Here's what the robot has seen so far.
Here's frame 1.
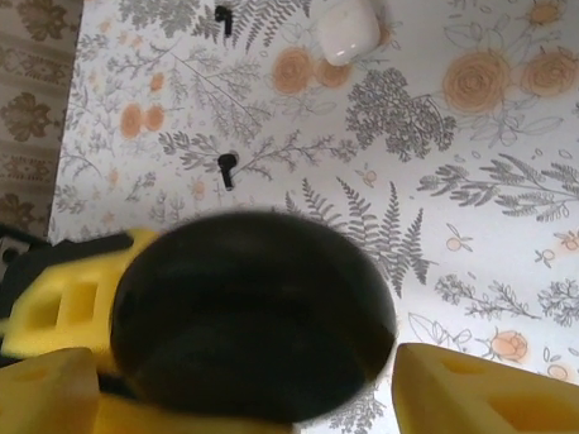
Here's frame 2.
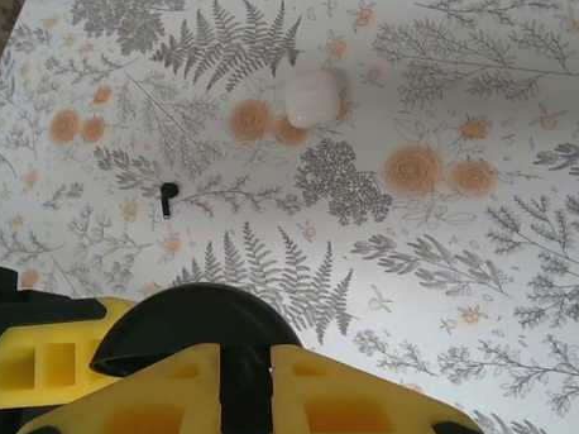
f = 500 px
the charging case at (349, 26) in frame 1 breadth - 46 mm
